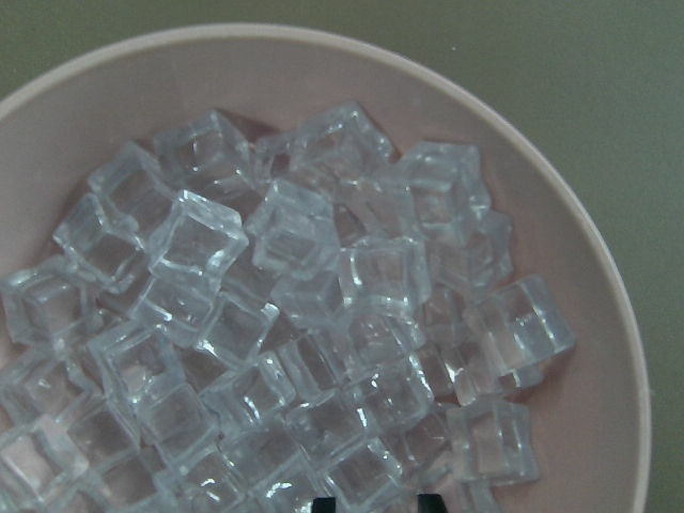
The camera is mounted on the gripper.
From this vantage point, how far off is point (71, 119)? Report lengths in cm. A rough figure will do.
14 centimetres or so.

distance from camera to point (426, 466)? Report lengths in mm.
The camera is 178 millimetres from point (426, 466).

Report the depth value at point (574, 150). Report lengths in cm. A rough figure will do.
Close to 23 centimetres.

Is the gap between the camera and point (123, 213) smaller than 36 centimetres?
Yes

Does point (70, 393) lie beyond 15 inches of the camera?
No

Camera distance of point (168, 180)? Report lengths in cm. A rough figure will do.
Estimated at 17 centimetres.

